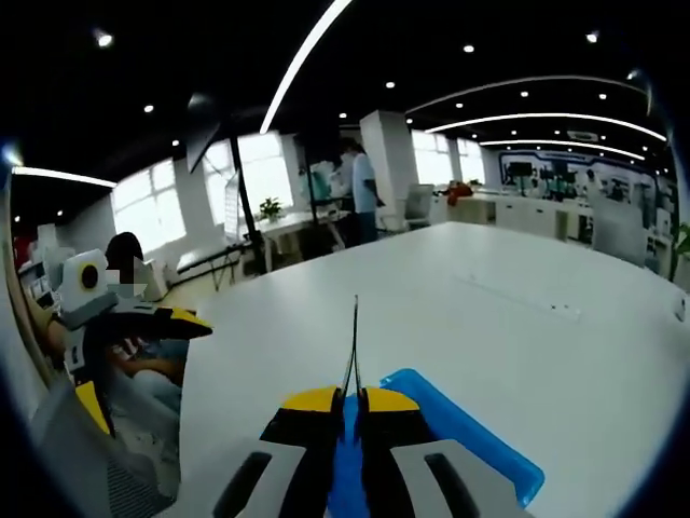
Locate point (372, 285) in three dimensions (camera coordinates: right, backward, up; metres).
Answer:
(0.054, -0.504, -0.019)

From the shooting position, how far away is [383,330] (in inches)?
13.57

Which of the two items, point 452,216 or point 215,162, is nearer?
point 452,216

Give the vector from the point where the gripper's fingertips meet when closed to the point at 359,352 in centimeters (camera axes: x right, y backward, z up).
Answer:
(1.2, -18.3, -4.4)

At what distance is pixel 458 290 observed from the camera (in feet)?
1.373

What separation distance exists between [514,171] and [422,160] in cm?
216.8

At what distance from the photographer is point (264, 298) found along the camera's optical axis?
0.528m

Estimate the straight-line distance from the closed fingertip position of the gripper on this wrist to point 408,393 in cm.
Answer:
9.9

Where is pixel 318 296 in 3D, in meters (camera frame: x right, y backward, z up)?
(-0.064, -0.496, -0.043)

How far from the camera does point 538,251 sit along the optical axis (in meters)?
0.530

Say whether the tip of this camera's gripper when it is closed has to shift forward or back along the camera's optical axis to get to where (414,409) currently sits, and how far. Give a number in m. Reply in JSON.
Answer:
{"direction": "back", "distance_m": 0.049}

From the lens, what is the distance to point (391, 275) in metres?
0.538

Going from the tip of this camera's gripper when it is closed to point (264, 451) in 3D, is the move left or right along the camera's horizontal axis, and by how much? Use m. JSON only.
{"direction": "left", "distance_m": 0.027}

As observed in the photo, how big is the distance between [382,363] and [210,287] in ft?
10.878

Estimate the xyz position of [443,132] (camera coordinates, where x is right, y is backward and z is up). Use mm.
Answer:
(2468, -4653, 3726)

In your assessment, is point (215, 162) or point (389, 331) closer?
point (389, 331)

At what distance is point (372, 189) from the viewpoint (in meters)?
2.080

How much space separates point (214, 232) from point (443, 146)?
18.473 feet

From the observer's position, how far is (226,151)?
3.282 metres

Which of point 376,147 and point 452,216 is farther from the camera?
point 376,147

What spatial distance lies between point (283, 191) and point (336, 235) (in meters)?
2.360

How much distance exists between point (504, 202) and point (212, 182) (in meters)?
4.426

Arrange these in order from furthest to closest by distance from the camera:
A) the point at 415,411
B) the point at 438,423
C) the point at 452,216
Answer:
the point at 452,216 > the point at 438,423 > the point at 415,411

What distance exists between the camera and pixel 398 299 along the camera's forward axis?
431mm

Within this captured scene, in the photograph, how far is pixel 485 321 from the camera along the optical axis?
31.1 cm

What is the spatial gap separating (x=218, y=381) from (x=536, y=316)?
1.682 feet

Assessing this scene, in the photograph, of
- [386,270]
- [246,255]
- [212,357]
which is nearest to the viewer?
[212,357]
